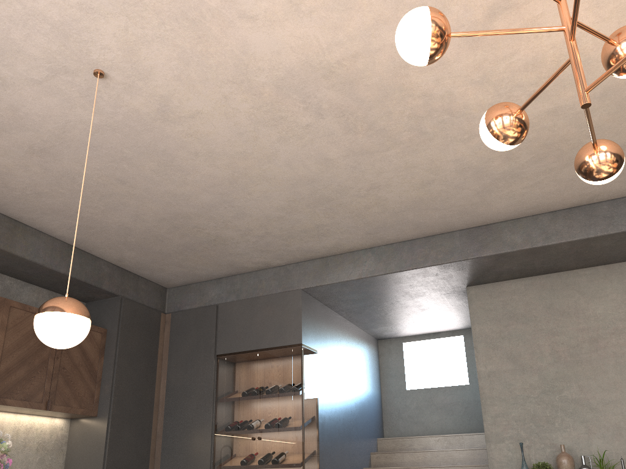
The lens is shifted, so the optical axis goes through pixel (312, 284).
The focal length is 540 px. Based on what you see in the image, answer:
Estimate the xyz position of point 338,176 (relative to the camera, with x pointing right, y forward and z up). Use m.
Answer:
(0.19, 4.02, 0.80)

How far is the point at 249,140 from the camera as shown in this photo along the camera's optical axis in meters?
3.57

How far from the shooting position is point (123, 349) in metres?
5.41

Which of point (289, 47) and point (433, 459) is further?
point (433, 459)

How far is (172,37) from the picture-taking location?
273 cm

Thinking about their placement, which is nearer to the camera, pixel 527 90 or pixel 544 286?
pixel 527 90

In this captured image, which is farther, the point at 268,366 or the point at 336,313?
the point at 336,313

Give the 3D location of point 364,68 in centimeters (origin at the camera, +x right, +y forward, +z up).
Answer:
(28, 296, 119)

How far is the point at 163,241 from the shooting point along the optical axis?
16.5ft

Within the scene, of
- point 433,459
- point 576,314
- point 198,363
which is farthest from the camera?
point 433,459

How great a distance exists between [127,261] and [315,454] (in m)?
2.67

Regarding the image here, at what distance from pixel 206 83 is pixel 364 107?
0.95 meters

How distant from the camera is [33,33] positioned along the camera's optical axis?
2.69 metres

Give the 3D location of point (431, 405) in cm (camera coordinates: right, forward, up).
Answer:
(152, 693, -157)

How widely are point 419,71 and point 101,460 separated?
4282mm

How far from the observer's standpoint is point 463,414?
22.1 ft

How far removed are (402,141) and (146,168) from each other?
1.81 metres

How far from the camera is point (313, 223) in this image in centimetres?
474

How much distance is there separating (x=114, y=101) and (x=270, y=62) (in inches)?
38.8

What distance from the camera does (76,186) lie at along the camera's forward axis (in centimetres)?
407

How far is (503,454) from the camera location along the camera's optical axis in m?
4.88

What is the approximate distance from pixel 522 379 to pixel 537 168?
6.70 feet

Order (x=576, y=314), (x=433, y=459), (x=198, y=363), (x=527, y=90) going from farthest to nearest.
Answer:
1. (x=433, y=459)
2. (x=198, y=363)
3. (x=576, y=314)
4. (x=527, y=90)
